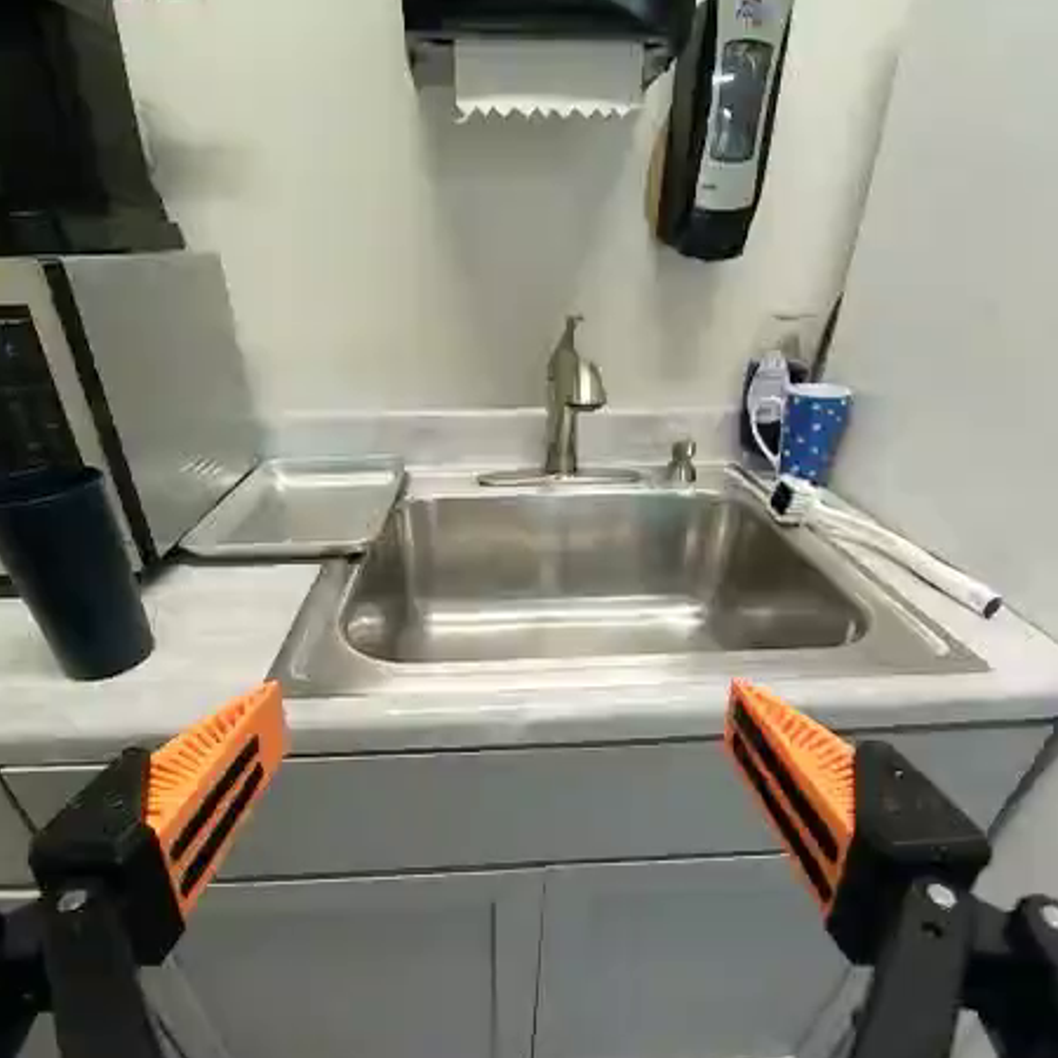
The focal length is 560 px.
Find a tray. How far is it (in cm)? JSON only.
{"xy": [299, 509], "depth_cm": 73.4}
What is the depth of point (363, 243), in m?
0.764
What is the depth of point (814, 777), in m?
0.129
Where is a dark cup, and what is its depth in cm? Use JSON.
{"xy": [48, 523], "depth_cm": 38.2}
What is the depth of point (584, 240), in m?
0.777
